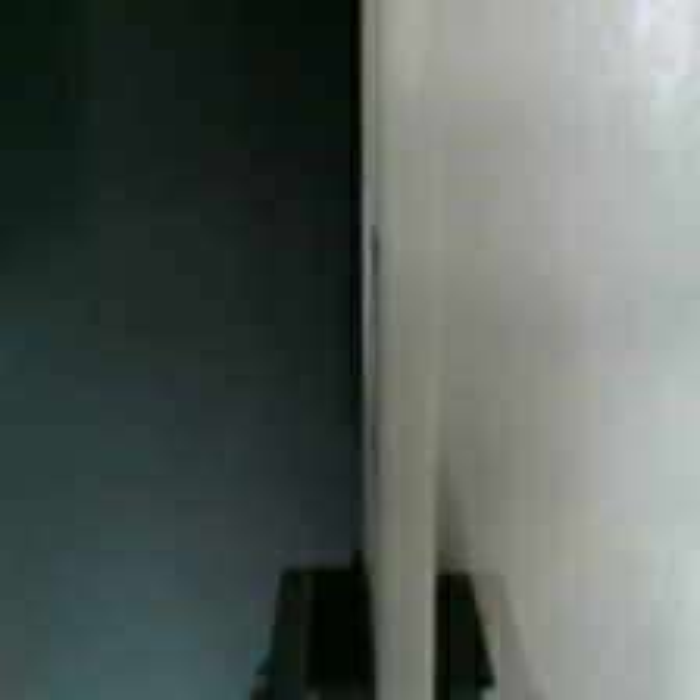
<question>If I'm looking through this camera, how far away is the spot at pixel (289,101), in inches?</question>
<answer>Maybe 3.7 inches.</answer>
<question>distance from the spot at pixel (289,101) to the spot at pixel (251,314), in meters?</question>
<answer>Approximately 0.024 meters.</answer>
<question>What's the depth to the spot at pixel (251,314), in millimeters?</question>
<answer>Looks like 97 millimeters.</answer>
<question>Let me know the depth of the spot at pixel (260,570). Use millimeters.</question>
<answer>106 millimeters or so.</answer>
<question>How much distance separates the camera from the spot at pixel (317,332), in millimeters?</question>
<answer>The spot at pixel (317,332) sits about 97 millimeters away.</answer>
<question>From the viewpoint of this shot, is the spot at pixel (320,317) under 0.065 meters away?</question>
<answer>No.</answer>
